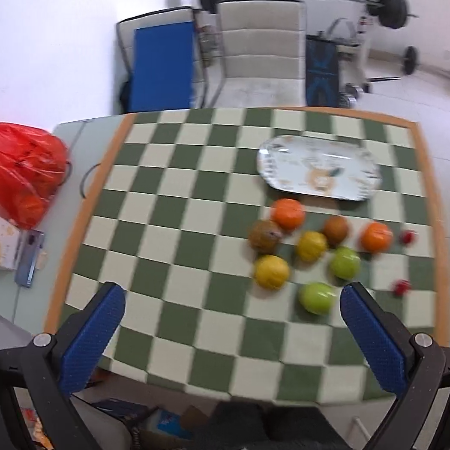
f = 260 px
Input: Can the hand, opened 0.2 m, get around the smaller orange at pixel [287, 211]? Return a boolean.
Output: true
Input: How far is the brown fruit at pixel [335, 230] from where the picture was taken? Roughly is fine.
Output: roughly 0.47 m
